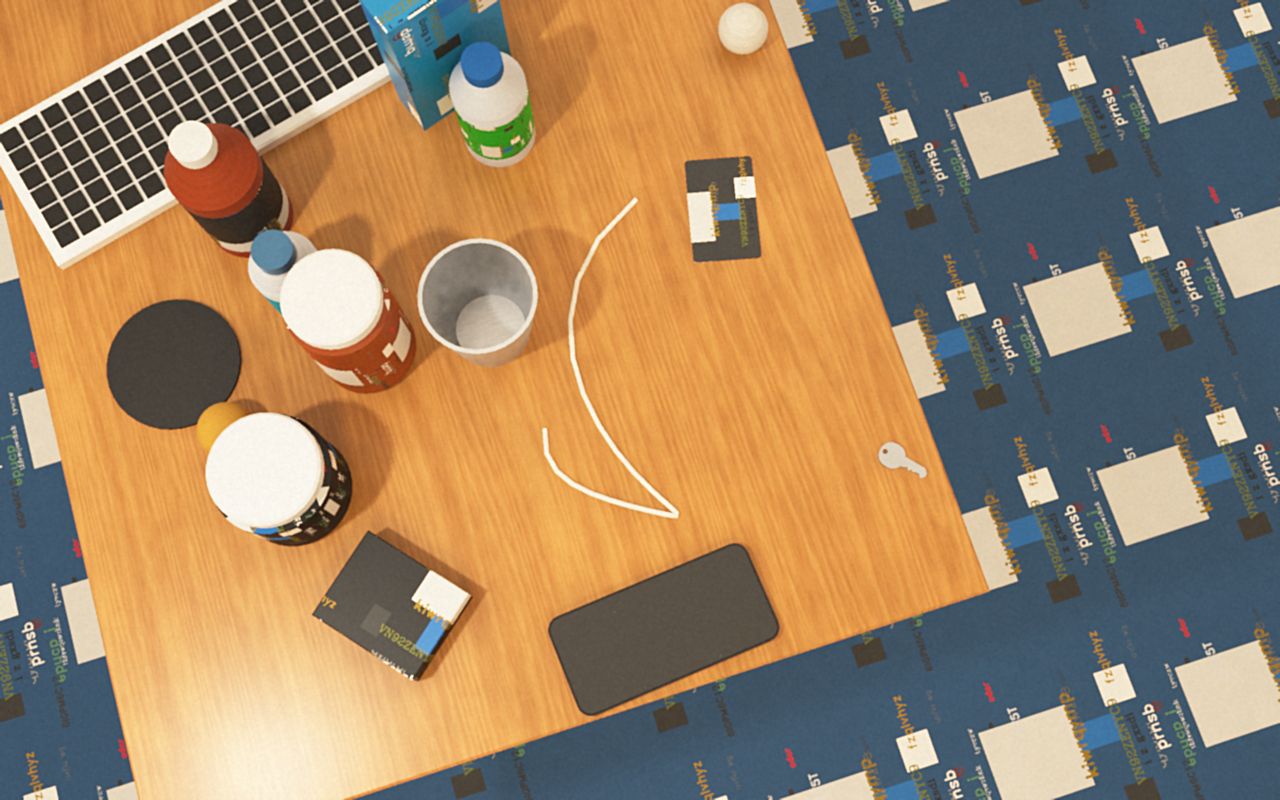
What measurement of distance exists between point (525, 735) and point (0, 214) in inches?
57.42

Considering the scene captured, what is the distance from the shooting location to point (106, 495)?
1.058 metres

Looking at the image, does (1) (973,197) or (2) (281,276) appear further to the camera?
(1) (973,197)

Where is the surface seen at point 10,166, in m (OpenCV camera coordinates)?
(-0.498, -0.185, 1.103)

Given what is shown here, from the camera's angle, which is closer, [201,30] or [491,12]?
[491,12]

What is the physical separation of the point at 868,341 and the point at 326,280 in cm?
41.4

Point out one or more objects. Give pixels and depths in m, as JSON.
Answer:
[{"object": "box", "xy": [392, 606], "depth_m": 1.010}]

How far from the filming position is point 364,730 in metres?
1.018

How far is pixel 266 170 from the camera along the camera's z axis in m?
1.032

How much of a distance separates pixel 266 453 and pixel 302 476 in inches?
1.20

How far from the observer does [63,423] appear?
107.1 centimetres

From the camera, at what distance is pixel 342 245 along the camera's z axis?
110.1 cm

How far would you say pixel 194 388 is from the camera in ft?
3.517

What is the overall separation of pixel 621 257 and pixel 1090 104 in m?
1.259

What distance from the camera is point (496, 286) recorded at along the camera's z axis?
107.2 centimetres

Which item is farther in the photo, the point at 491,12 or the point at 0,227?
the point at 0,227

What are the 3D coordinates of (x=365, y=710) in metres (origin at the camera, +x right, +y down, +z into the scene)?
(-0.201, 0.227, 1.021)

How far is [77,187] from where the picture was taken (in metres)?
1.097
